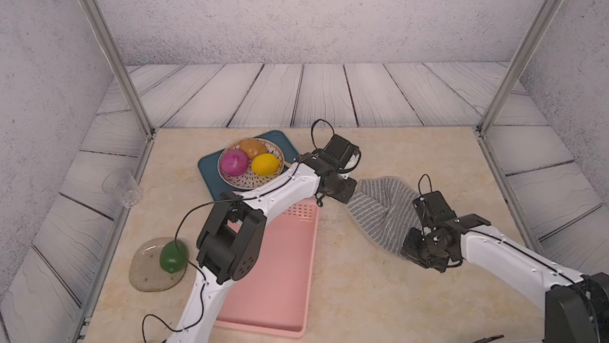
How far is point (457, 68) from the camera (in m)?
1.098
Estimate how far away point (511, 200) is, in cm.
110.0
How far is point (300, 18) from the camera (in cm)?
97.8
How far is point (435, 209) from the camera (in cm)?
71.6
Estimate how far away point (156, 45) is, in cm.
103.3
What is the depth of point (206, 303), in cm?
60.2
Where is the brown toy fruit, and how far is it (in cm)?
(253, 147), 111.5 cm
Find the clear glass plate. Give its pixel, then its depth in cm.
(147, 273), 89.5 cm
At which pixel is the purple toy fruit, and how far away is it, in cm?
(233, 162), 105.7 cm
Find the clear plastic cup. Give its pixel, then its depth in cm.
(122, 183), 104.8 cm
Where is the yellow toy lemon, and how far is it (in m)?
(267, 164), 1.080 m
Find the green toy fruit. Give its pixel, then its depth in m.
(173, 257), 0.873 m
